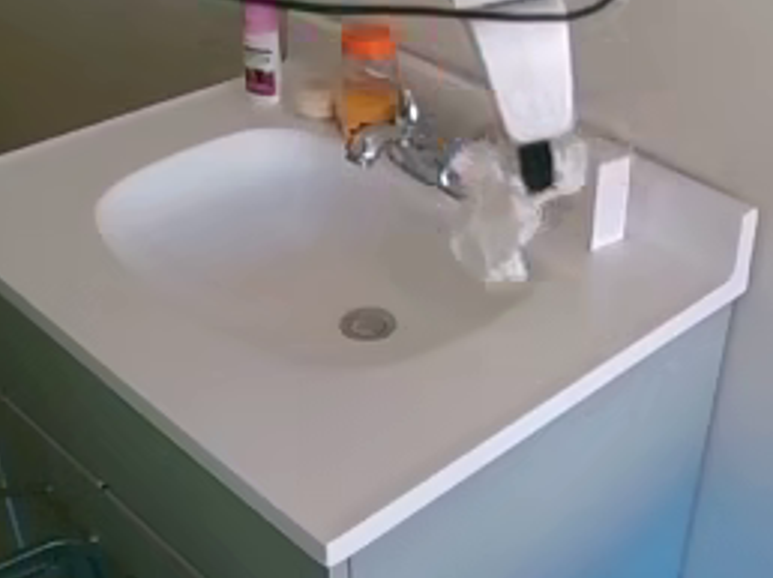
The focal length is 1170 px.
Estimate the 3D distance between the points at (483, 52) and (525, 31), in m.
0.02
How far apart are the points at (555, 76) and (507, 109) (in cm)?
3.1
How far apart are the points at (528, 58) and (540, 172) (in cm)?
15.9
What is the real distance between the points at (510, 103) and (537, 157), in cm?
13.2
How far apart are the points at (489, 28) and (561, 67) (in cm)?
4.3
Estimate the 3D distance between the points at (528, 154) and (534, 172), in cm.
1.7
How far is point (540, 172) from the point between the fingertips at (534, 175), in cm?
1.2
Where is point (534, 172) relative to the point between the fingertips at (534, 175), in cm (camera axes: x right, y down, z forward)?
-0.1, 0.0, -1.2
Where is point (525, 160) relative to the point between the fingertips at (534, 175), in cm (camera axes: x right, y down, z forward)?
-0.7, -0.7, -2.2
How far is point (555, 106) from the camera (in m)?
0.63
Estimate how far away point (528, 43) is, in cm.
60.7
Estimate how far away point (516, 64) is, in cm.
61.2
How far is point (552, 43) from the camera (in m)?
0.61
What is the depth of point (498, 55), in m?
0.61
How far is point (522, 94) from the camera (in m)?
0.62
